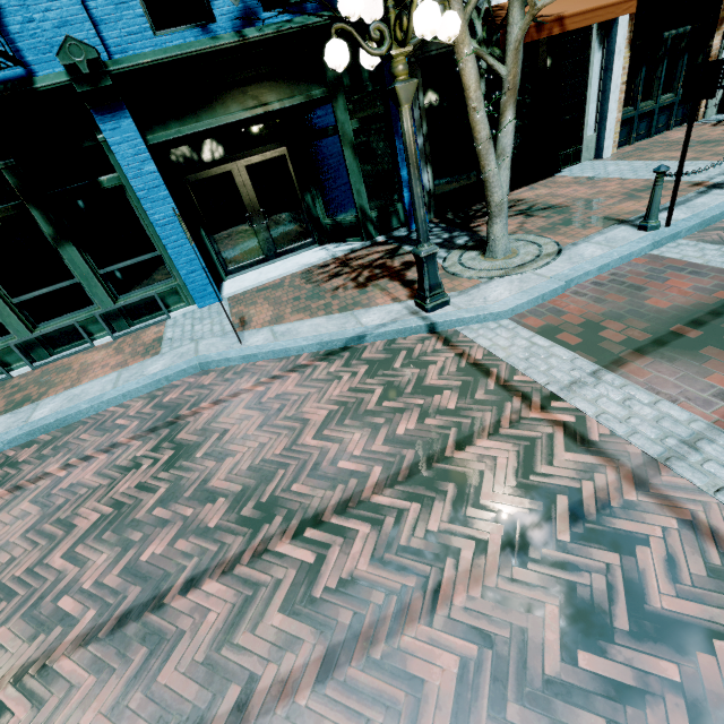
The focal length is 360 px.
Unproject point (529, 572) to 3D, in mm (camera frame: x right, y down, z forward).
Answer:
(1073, 1348, 2312)

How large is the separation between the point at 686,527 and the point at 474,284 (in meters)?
3.90

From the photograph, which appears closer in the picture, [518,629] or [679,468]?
[518,629]

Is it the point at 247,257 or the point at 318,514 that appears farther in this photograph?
the point at 247,257

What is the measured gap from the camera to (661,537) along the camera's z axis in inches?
90.5

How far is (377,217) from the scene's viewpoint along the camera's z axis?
8.22m

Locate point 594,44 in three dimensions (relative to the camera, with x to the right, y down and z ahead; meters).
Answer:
(5.39, -7.35, 8.39)

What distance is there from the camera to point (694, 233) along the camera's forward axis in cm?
541

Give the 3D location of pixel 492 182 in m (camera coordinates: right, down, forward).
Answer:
(1.93, -2.64, 5.34)

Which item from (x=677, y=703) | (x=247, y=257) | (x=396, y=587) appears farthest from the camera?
(x=247, y=257)

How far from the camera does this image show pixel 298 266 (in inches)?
316

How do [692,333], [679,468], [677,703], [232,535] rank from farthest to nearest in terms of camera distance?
[692,333]
[232,535]
[679,468]
[677,703]

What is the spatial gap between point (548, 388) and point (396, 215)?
6119 mm

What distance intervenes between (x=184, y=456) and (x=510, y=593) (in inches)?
135

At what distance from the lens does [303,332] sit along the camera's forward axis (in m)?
5.51

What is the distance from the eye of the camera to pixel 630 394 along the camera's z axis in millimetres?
3258

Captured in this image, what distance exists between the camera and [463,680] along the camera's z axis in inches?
77.7

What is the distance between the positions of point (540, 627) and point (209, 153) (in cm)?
884

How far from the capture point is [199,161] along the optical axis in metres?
7.36

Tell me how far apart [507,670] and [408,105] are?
15.7 feet

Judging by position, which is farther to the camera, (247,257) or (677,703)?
(247,257)

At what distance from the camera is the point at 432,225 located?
27.3 ft

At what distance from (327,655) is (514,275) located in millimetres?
5035
